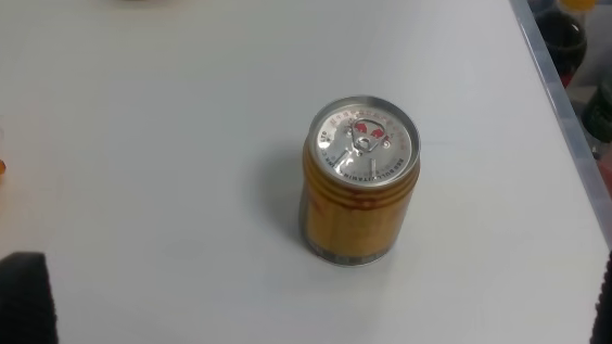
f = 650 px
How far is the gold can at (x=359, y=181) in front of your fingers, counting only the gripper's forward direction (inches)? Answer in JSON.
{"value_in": 8.0}

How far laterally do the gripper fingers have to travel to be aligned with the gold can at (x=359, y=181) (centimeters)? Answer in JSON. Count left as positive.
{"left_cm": -1.9}

